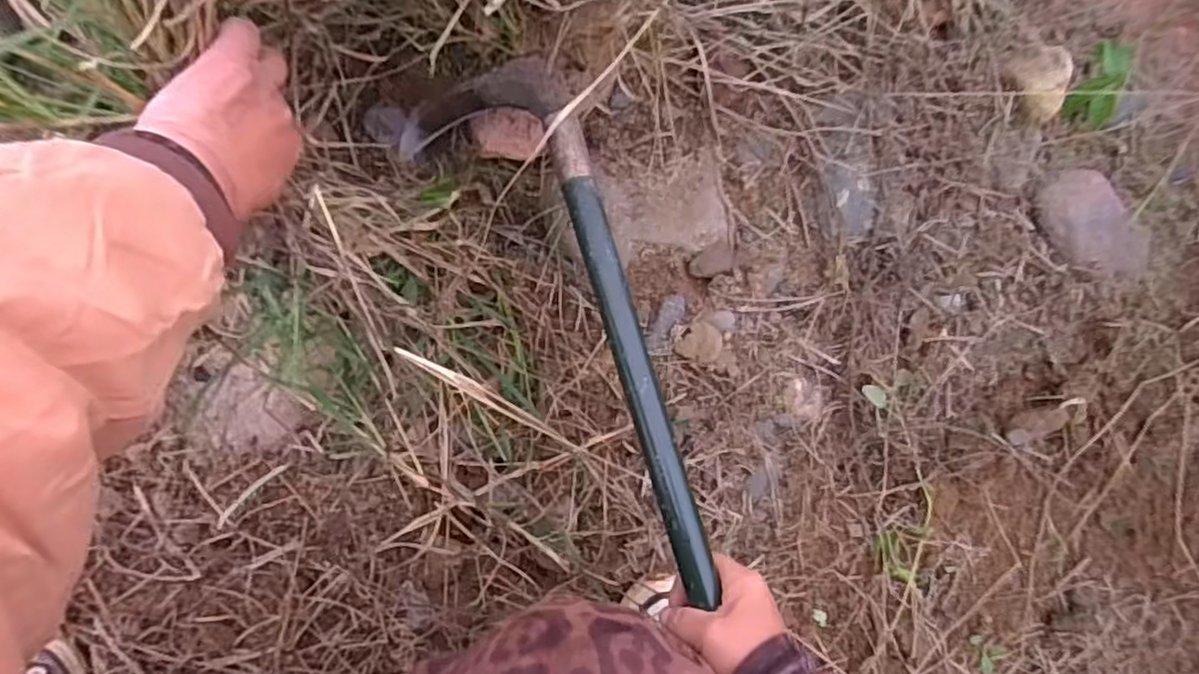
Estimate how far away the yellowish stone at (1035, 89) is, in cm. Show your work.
Edge pixels: (1038, 46), (1038, 123)
Real size ~ 7.1 cm
Size in pixels = 123 - 46 = 77 px
Focal length ~ 680 px
Distance = focal length * real size / size in pixels = 680 * 7.1 / 77 = 62.7 cm
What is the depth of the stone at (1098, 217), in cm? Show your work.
Edge pixels: (1052, 176), (1134, 279)
Real size ~ 12.5 cm
Size in pixels = sqrt((1134 - 1052)**2 + (279 - 176)**2) = 132 px
Distance = focal length * real size / size in pixels = 680 * 12.5 / 132 = 64.4 cm
